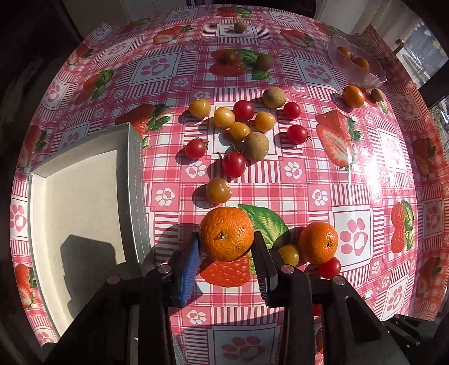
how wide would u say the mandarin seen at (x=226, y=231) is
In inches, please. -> 1.4 inches
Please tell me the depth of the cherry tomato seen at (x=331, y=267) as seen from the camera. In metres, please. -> 0.132 metres
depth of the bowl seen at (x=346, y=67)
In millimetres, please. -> 179 millimetres
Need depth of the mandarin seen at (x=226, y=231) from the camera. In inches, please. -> 4.1 inches
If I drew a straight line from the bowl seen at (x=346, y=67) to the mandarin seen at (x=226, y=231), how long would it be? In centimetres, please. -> 31.6 centimetres
